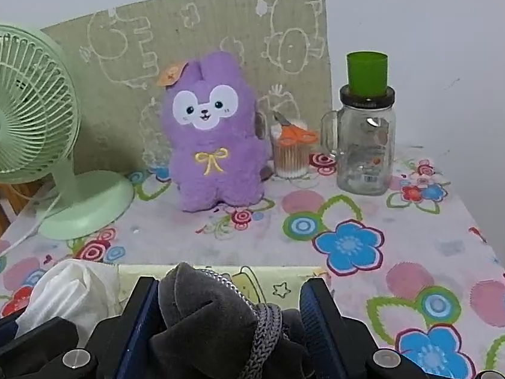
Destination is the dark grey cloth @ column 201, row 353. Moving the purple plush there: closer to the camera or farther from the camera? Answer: closer
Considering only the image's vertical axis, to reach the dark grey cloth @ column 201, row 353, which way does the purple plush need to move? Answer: down
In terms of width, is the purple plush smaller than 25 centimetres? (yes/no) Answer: yes
